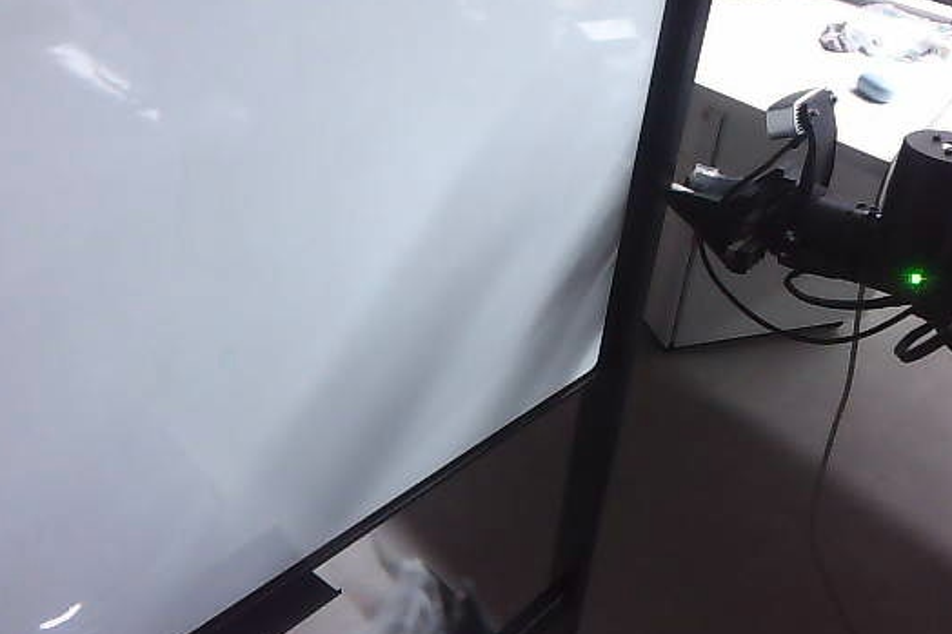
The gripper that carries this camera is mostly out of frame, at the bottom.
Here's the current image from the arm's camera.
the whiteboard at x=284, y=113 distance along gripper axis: 322 mm
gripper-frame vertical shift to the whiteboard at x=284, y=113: down 42 mm
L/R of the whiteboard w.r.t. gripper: left
